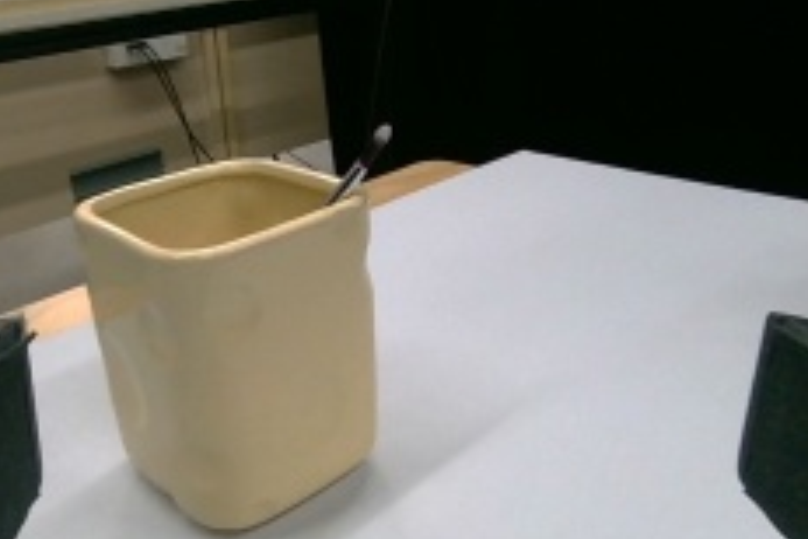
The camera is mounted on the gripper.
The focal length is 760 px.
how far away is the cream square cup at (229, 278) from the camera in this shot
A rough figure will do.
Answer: 22 centimetres.
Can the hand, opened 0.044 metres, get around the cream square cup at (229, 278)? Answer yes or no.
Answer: No.
